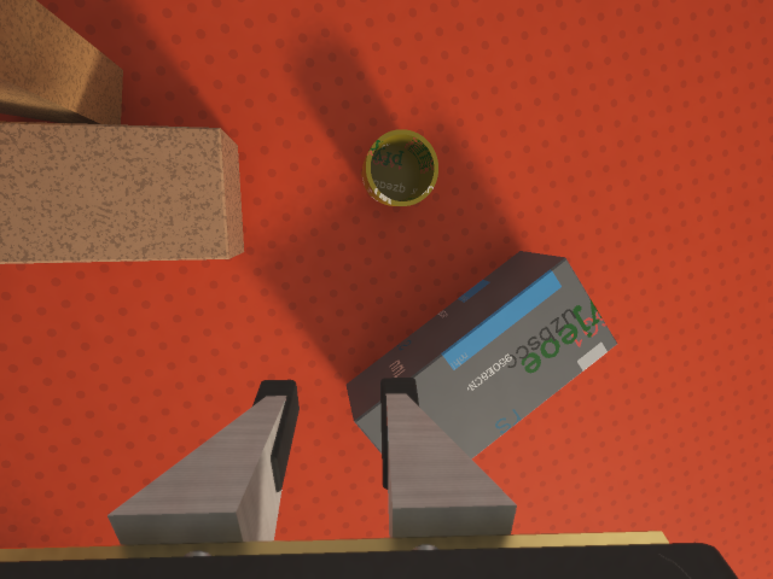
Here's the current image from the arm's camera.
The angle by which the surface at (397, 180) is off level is 0°.
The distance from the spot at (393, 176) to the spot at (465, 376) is 97 millimeters.
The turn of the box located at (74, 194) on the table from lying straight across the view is 0°.
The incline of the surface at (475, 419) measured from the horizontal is 0°.
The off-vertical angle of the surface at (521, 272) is 0°.
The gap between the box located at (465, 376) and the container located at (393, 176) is 55 millimeters.
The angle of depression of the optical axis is 76°.
